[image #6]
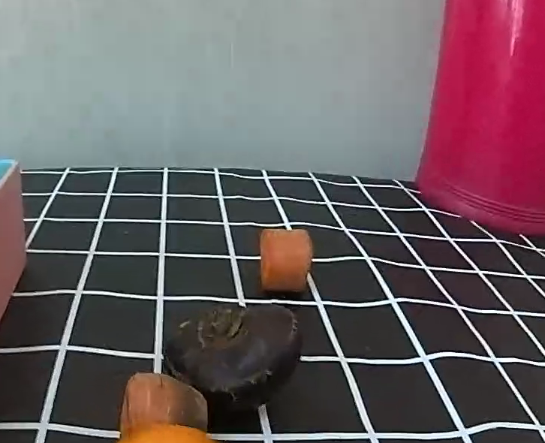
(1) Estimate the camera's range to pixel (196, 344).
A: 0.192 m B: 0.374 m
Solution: A
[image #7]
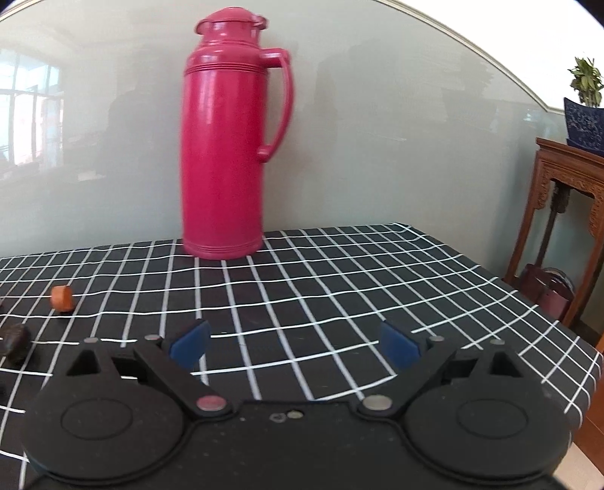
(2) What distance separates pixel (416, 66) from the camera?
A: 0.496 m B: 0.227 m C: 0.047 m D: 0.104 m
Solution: A
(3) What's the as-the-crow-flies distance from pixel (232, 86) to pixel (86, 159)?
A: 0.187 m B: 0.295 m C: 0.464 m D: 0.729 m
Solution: B
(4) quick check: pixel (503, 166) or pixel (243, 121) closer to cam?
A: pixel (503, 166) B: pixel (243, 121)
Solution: B
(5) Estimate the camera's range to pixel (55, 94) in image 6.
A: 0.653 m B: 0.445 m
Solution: B
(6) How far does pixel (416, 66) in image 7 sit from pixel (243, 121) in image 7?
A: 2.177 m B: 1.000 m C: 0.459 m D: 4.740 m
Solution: C
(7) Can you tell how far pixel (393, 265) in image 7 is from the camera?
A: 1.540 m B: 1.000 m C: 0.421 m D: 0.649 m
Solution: C
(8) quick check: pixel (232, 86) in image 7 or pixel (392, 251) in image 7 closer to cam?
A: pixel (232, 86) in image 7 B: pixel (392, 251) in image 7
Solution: A
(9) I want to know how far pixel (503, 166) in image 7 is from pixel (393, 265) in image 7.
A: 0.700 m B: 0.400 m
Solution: A
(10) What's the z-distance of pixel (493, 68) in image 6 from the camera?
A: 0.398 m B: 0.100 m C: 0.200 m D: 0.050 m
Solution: A
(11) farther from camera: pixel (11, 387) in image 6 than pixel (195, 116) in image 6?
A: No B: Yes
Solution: A
